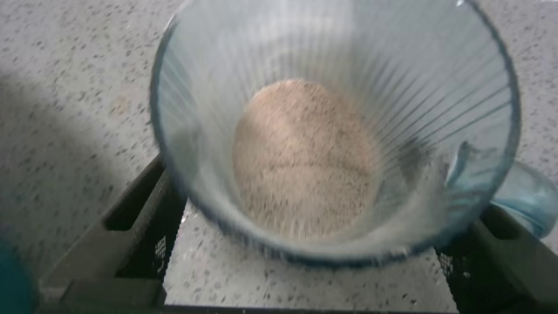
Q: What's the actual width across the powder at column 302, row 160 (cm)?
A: 8.2 centimetres.
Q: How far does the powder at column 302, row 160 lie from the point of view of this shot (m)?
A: 0.168 metres.
